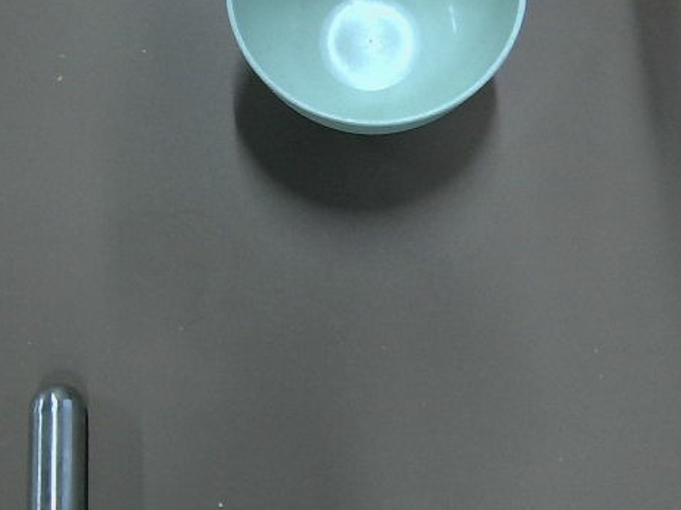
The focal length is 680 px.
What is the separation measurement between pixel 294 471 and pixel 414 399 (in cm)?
6.6

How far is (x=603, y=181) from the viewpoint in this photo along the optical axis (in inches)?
13.55

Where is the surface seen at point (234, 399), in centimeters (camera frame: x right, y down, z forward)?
(-5.1, 6.9, 32.6)

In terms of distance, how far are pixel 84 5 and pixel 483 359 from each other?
280 mm

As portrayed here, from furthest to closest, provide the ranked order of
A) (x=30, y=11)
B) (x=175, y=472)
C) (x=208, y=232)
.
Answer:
1. (x=30, y=11)
2. (x=208, y=232)
3. (x=175, y=472)

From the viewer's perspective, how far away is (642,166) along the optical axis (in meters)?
0.345

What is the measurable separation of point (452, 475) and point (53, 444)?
0.184m

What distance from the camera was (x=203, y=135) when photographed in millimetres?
350

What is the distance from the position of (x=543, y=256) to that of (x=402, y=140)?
0.091m

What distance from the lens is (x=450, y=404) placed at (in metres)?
0.325

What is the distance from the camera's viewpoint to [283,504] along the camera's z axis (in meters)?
0.317

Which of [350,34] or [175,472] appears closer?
[175,472]

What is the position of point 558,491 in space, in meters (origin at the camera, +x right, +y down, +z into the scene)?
(0.101, 0.110, 0.317)

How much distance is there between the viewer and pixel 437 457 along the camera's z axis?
0.320 m

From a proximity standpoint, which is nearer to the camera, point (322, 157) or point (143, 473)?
point (143, 473)

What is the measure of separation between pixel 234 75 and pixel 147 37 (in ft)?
0.171

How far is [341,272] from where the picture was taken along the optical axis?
0.337 metres

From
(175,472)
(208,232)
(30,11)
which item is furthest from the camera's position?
(30,11)

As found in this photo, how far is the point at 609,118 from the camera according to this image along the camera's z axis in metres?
0.350

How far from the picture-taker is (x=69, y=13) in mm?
363

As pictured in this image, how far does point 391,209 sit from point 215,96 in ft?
0.360

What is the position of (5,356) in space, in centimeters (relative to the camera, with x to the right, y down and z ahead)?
(-16.5, 5.0, 33.0)
